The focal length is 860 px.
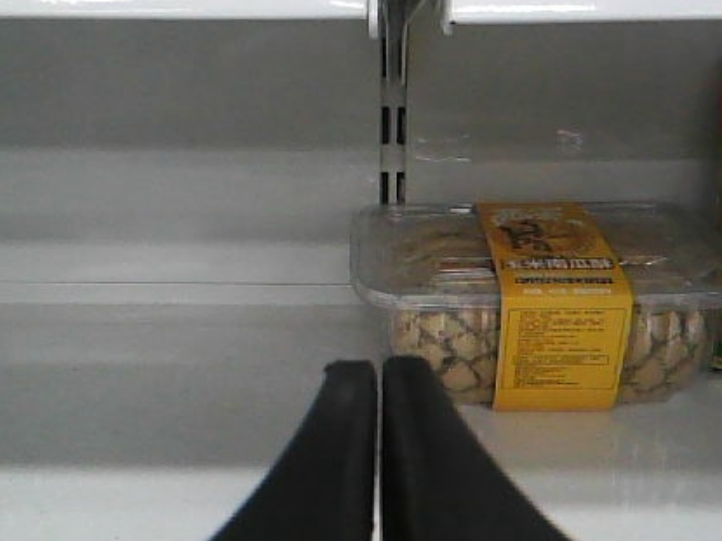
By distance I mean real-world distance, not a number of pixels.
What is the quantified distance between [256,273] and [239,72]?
0.154 meters

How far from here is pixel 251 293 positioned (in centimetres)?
66.1

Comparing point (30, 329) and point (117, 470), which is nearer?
point (117, 470)

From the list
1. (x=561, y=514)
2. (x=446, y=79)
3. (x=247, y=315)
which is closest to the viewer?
(x=561, y=514)

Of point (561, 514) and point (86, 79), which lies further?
point (86, 79)

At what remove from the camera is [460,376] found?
0.520 meters

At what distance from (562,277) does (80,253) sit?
367 mm

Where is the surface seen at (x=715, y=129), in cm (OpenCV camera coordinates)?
(24.1, -9.6, 57.9)

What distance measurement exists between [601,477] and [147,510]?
0.781 ft

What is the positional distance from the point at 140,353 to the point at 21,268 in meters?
0.135

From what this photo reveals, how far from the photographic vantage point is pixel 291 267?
65.1 centimetres

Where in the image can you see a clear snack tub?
[557,305]

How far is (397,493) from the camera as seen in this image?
0.315ft

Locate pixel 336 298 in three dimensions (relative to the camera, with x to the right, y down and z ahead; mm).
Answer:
(-18, 21, 660)

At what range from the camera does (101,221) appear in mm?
644

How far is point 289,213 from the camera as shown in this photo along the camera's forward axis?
63.3cm

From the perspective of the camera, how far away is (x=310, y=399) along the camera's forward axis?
1.802ft

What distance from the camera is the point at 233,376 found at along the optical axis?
0.575m
